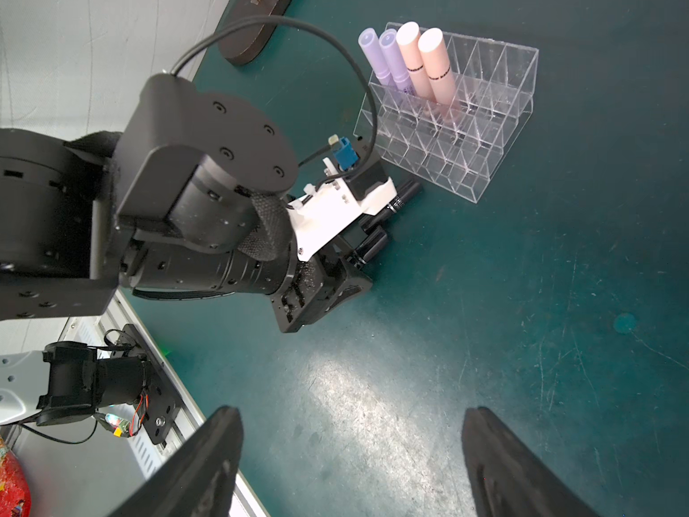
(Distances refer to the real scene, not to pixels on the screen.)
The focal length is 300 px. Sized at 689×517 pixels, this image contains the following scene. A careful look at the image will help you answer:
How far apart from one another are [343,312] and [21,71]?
58.9 centimetres

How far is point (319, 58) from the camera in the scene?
443mm

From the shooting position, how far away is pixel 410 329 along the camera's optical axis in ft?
0.984

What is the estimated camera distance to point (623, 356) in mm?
222

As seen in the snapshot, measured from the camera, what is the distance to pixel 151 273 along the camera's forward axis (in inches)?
6.50

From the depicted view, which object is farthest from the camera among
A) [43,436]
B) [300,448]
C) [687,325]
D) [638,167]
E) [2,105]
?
[43,436]

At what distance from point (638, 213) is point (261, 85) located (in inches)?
20.18

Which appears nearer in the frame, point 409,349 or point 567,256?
point 567,256

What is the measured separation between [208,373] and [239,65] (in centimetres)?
48.0

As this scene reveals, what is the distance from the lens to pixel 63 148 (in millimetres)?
134

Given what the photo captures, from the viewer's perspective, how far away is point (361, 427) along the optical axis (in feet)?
0.999

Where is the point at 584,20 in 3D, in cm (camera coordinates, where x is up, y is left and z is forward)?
(20.9, -22.6, 27.8)

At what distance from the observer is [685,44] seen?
238 millimetres

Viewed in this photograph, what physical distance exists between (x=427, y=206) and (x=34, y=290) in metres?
0.298

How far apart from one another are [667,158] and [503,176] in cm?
11.3

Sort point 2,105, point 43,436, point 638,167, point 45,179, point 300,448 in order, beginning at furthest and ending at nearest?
point 43,436, point 2,105, point 300,448, point 638,167, point 45,179

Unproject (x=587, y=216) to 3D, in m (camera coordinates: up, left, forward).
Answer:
(0.033, -0.202, 0.248)

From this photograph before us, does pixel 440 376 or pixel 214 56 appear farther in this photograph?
pixel 214 56

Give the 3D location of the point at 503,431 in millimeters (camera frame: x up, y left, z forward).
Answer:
(-44, -44, 83)

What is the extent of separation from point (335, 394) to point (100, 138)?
0.284 m

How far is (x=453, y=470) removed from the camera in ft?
0.850

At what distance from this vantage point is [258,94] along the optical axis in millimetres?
498

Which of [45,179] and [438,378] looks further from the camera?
[438,378]
